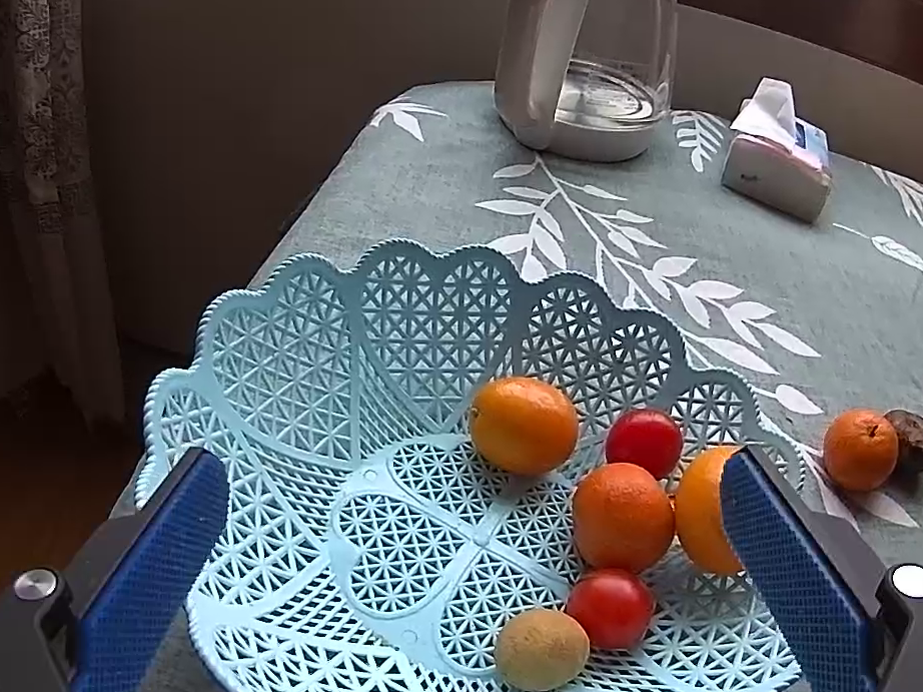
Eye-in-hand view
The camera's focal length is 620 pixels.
**Question:** In the frame, is the dark brown fruit @ (917, 437) to the right or to the left of the light blue lattice basket @ (361, 581)?
**Answer:** right

**Question:** Is the orange @ (523, 423) broader than 0.02 metres? Return a boolean.
**Answer:** true

**Question:** Which way does the light blue lattice basket @ (361, 581) have to go in the picture to reach the orange @ (523, 423)? Up or down?
**Answer:** up

**Question:** Relative to where the dark brown fruit @ (917, 437) is in the frame, is the light blue lattice basket @ (361, 581) up or down?
**Answer:** down

